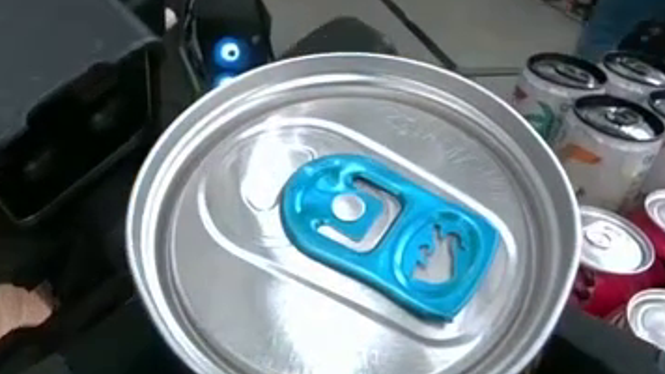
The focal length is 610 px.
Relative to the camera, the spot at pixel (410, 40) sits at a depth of 122.8in.
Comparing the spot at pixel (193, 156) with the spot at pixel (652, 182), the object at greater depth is the spot at pixel (652, 182).
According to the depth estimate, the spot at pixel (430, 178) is 3.1in from the camera.
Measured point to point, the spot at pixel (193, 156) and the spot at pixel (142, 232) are 0.5in apart.
